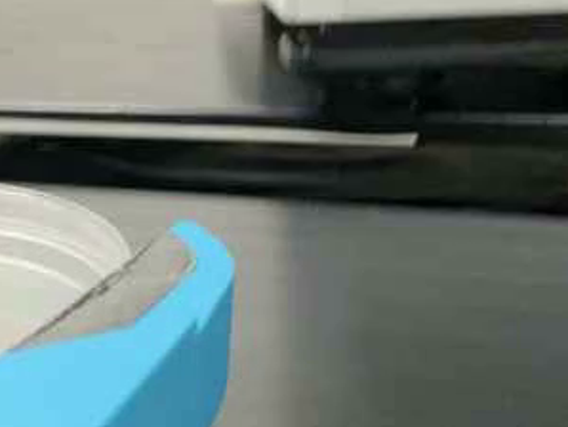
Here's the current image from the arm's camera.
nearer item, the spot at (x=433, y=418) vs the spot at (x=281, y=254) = the spot at (x=433, y=418)
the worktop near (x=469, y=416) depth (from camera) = 0.183 m
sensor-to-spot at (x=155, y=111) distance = 0.374 m
